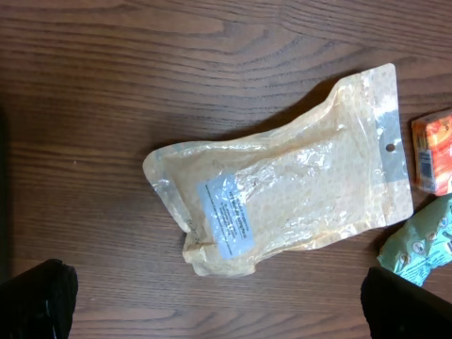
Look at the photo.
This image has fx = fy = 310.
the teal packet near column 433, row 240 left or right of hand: right
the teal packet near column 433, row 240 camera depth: 11.6 inches
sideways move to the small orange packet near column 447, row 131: right: 8.4 inches
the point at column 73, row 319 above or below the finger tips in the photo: below
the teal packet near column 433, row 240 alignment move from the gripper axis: right: 8.4 inches; down: 4.7 inches
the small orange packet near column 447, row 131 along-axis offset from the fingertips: 7.7 inches
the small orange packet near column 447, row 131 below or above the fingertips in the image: above
